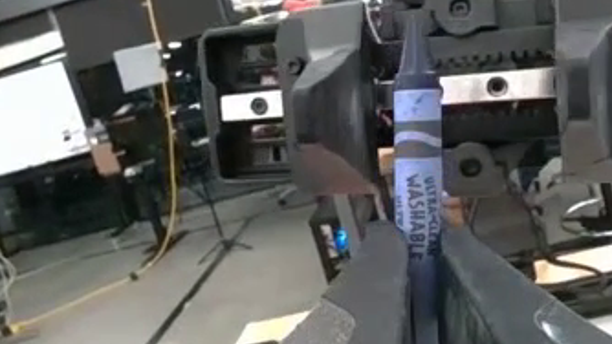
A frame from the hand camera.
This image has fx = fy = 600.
Which lies at the greater depth: point <48, 299> or point <116, 238>? Reply in plain English.
=> I'd go with point <116, 238>.
Which lies at a shorter distance from the camera: point <451, 70> or point <17, 17>? Reply in plain English.
=> Point <451, 70> is nearer.
For this image, determine the depth of point <229, 337>. Measure in m. Reply in plain English.
=> Approximately 2.68 m.
Say how far point <4, 306> is from point <229, 337>. Measure in m. Reply in plain English.
=> Approximately 1.76 m.
Please verify whether the lens is less than 2 m from point <4, 306>. True or false?
=> false
I'd like the distance from the camera to point <156, 262>. Measure in m. Reply in plain English.
=> Maybe 4.15 m.
